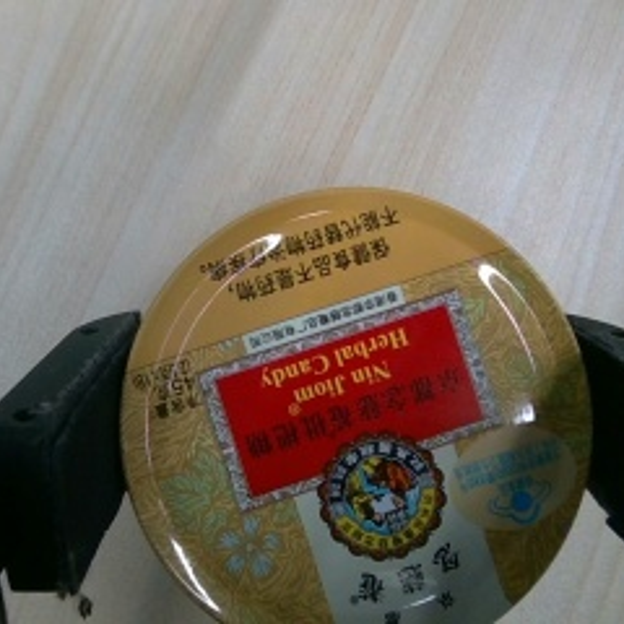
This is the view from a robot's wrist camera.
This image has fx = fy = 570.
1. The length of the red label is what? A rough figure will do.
3 cm.
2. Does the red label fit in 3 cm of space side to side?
Yes.
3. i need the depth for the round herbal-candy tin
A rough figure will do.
8 cm.
